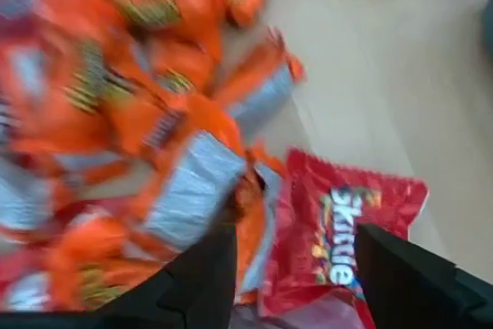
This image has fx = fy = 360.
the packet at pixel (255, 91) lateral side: left
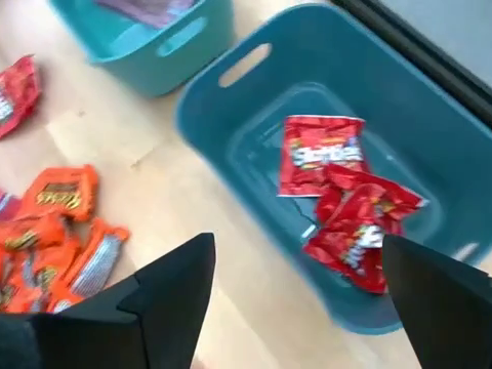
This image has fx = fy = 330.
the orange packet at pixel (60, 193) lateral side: left
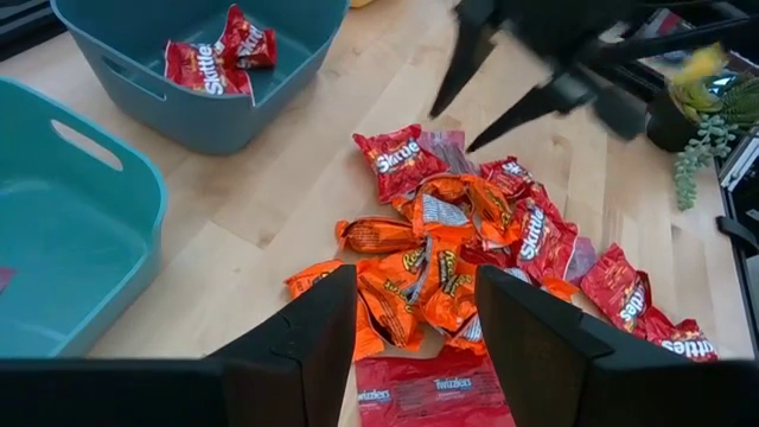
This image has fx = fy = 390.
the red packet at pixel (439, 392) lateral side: right
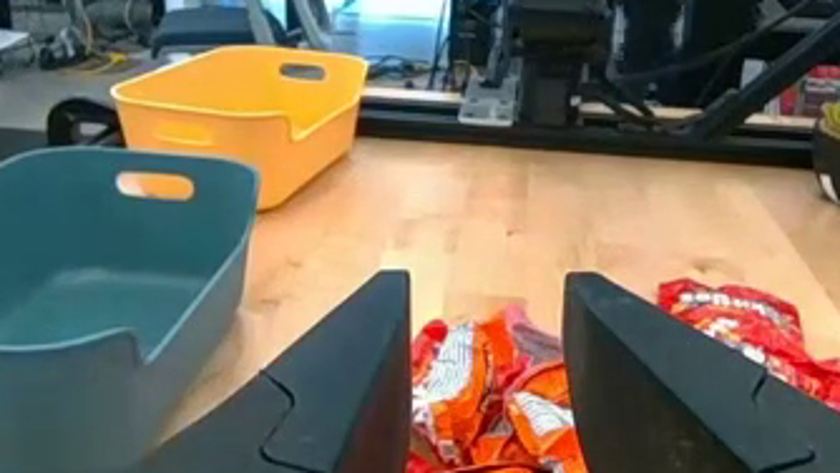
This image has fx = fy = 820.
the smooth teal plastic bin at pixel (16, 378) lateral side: left
